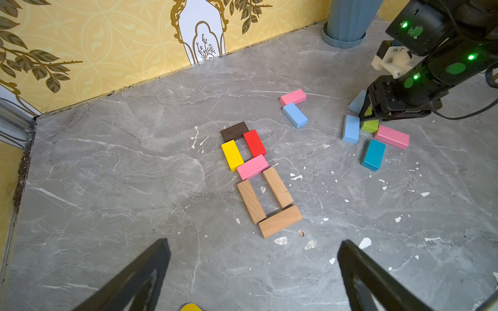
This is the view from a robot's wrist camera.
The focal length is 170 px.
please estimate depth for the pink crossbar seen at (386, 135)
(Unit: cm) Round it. approximately 37 cm
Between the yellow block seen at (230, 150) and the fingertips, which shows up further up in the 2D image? the yellow block seen at (230, 150)
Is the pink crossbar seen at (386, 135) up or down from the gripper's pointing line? down
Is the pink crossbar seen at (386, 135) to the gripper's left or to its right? right
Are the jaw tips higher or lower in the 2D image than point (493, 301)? higher
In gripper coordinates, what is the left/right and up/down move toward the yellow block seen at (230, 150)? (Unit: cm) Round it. left 4 cm, then down 8 cm
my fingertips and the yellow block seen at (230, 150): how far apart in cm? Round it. approximately 28 cm
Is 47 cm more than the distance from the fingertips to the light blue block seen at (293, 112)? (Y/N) Y
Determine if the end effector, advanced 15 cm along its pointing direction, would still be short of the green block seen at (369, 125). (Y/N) Y
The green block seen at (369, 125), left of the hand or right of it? right
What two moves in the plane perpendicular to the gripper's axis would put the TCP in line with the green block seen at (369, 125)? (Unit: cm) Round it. right 26 cm, then down 4 cm
